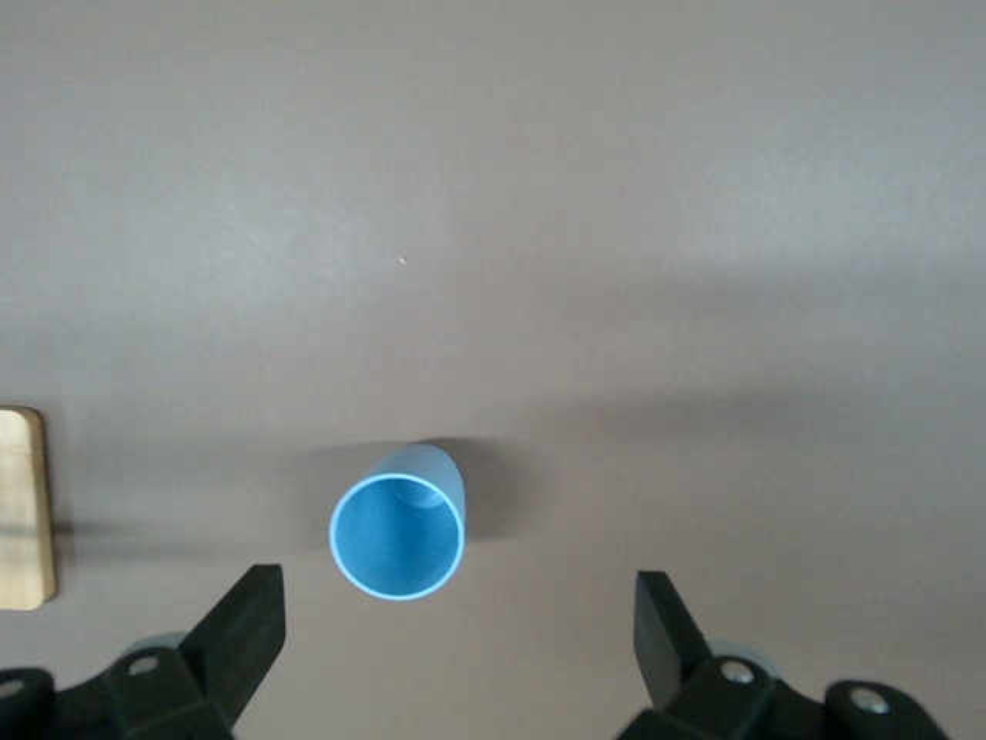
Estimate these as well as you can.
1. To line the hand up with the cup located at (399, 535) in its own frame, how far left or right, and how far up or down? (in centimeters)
Left by 5.9 centimetres and down by 7.2 centimetres
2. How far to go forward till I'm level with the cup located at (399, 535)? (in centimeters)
~25.1 centimetres
